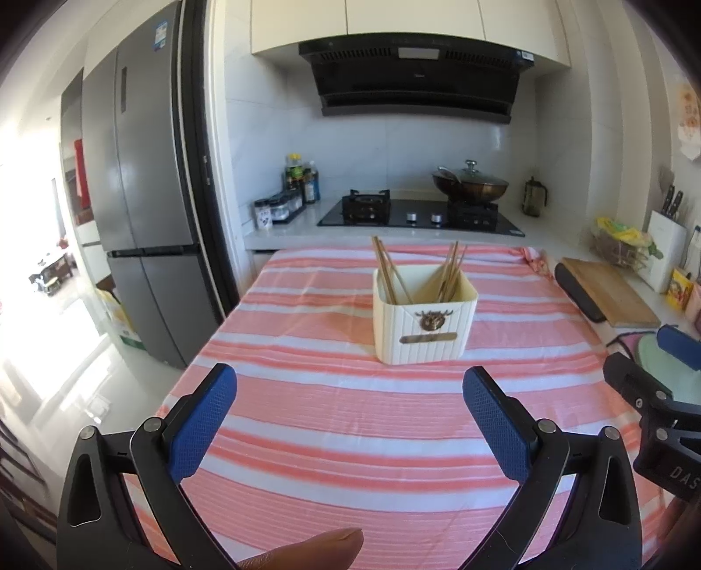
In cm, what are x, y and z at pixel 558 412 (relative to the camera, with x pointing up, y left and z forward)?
(-19.6, -33.7, 30.2)

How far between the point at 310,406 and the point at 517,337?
0.412m

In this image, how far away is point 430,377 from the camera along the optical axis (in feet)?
1.343

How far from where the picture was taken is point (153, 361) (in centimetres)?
144.8

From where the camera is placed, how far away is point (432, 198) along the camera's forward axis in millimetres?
1231

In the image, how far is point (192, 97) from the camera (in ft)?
1.882

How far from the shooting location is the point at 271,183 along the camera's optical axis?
1.061 m

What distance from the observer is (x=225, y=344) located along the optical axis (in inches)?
19.74

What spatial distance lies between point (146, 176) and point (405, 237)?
3.265 ft

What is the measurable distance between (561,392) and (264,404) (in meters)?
0.495

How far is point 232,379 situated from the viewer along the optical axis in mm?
104

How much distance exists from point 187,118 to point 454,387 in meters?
0.995

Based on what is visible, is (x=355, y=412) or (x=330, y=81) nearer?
(x=355, y=412)

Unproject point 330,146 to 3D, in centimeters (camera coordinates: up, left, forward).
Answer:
(71.1, 8.8, 120.4)

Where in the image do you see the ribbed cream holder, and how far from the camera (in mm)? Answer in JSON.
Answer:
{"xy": [424, 322], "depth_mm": 392}

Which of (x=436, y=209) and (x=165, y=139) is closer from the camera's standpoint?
(x=165, y=139)

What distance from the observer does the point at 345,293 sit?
25.11 inches

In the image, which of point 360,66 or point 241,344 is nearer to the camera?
point 241,344
